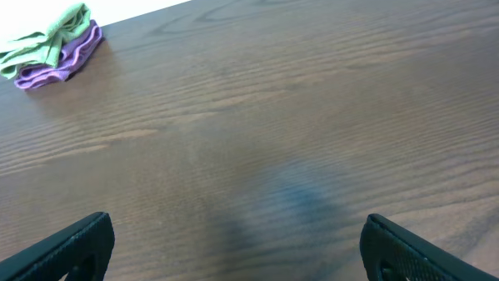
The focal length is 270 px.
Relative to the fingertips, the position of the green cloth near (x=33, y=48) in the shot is higher.
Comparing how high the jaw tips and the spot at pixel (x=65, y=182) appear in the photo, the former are lower.
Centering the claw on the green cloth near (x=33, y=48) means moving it 287mm to the left and 10mm up.
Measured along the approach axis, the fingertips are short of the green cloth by 324mm.
